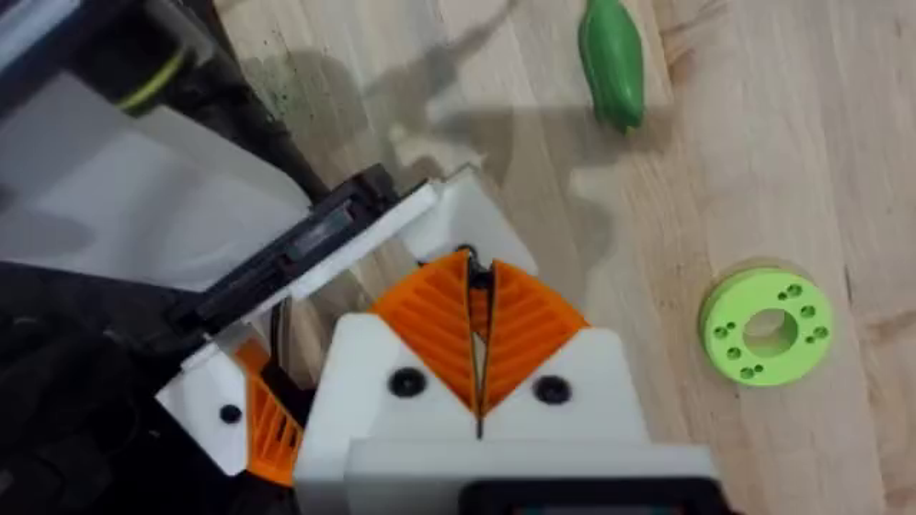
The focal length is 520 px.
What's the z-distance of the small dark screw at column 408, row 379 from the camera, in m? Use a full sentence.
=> From the lens, the small dark screw at column 408, row 379 is about 0.139 metres away.
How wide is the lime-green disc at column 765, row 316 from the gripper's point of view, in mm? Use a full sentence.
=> The span of the lime-green disc at column 765, row 316 from edge to edge is 89 millimetres.
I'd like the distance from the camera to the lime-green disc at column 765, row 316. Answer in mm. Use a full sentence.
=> Along the camera's viewing axis, the lime-green disc at column 765, row 316 is 389 millimetres out.
